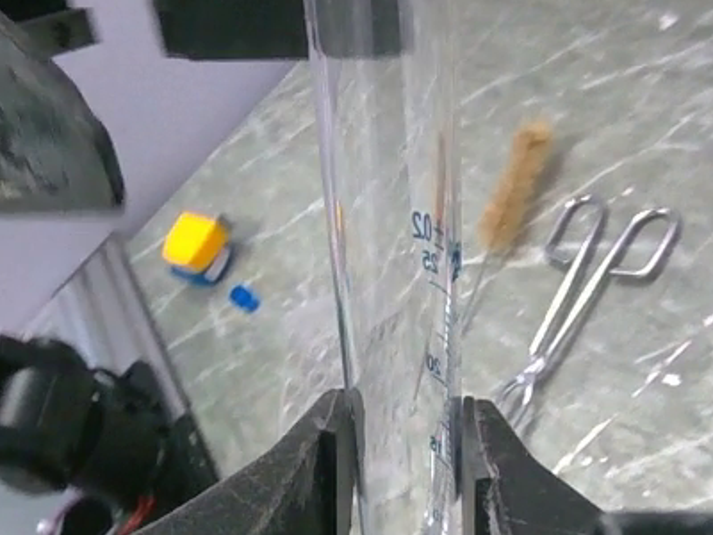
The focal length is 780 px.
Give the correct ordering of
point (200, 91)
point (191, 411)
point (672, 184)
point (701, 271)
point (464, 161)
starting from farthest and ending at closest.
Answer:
point (200, 91) > point (191, 411) > point (464, 161) > point (672, 184) > point (701, 271)

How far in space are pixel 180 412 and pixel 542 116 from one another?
345mm

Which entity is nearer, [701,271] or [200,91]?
[701,271]

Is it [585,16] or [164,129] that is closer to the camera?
[585,16]

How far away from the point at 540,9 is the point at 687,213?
242mm

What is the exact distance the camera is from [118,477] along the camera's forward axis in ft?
1.764

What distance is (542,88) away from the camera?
54.7 cm

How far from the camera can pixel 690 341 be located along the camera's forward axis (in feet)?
1.260

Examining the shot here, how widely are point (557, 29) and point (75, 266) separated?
20.71 inches

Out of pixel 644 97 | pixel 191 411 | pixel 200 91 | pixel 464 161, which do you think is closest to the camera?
pixel 644 97

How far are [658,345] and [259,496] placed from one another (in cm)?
34.5

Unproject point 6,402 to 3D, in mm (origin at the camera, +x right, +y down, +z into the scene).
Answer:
(-208, 81, 483)

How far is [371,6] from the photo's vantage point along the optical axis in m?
0.104

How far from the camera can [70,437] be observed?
0.500 m

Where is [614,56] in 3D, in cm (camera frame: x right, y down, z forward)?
(17.6, -14.4, 52.1)

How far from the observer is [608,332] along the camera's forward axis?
415 millimetres

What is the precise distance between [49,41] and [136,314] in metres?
0.537

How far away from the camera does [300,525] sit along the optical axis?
3.67 inches

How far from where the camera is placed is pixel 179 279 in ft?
2.308

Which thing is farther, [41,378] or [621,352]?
[41,378]

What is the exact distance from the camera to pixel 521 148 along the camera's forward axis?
499 mm

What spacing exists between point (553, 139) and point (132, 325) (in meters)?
0.404

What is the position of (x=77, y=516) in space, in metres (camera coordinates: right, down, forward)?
(-0.205, 0.185, 0.585)
